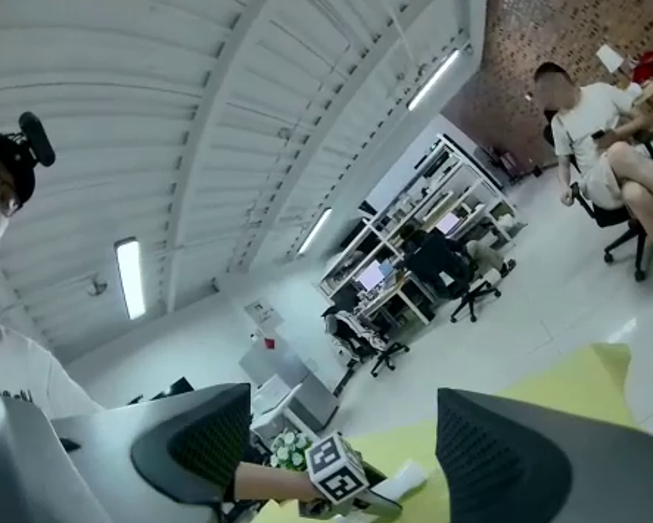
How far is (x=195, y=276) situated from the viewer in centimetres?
318.4

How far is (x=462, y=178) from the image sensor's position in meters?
3.215

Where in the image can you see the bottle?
(407, 478)

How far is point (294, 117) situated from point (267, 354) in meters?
2.890

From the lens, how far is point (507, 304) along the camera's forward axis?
5.492 ft

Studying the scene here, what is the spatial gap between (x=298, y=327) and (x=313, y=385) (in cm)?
123.1

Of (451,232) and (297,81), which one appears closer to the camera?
(297,81)

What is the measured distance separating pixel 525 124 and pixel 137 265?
243.75 inches

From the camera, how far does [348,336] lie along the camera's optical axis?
278.1 centimetres

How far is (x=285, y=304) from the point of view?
13.418 ft

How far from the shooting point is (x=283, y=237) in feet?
14.175

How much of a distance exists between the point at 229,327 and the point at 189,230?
1.694 meters

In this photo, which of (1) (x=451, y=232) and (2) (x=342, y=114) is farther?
(1) (x=451, y=232)

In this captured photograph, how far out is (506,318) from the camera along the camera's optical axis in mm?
1524

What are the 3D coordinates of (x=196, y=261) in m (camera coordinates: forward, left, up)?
(2.956, 1.837, 0.022)

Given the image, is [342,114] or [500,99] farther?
[500,99]

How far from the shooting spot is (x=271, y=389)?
2.092 m

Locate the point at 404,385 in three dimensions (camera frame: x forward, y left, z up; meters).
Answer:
(2.033, -0.809, -1.295)
